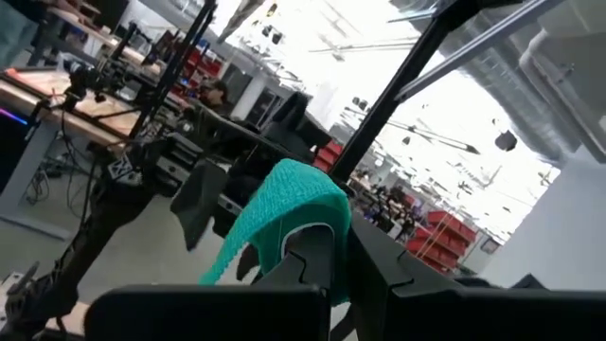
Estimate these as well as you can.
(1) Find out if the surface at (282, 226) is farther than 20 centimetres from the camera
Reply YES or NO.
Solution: NO
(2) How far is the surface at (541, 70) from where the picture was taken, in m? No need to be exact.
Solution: about 1.98 metres
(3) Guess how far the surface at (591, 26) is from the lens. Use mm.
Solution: about 1397 millimetres
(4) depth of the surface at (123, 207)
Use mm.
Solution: about 497 millimetres
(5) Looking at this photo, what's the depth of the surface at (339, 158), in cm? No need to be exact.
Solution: about 63 centimetres
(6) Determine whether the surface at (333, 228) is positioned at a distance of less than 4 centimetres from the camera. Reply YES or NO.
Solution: NO
